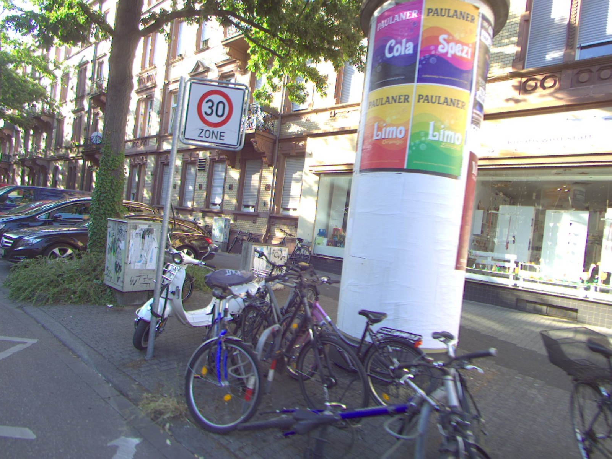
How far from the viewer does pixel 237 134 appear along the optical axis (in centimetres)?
392

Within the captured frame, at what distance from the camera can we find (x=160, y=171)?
2055 cm

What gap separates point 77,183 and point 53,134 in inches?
321

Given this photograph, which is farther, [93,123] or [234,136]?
[93,123]

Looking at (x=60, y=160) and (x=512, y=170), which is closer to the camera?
(x=512, y=170)

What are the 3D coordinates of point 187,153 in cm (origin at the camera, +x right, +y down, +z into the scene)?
(-578, -356, 1869)

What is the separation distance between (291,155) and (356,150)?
9901mm

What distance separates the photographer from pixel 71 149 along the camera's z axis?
2955cm

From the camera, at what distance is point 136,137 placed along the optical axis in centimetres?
2268

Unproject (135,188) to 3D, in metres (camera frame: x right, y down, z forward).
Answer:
(-9.81, -2.24, 21.95)

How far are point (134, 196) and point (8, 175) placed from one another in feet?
109

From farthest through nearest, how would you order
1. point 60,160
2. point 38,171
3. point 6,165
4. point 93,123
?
point 6,165 → point 38,171 → point 60,160 → point 93,123

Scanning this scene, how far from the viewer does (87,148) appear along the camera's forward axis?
27759 mm

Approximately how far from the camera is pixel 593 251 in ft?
43.1

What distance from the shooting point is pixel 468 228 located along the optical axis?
401cm

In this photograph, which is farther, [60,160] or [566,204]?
[60,160]

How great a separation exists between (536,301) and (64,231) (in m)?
10.5

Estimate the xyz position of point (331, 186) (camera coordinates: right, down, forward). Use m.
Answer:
(0.90, -1.44, 13.28)

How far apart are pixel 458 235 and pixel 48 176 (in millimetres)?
37837

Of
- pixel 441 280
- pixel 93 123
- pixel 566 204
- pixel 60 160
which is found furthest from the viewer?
pixel 60 160

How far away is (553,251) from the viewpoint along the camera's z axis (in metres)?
8.95

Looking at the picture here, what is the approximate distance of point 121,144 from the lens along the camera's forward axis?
23.4ft

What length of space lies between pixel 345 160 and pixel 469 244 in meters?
8.49
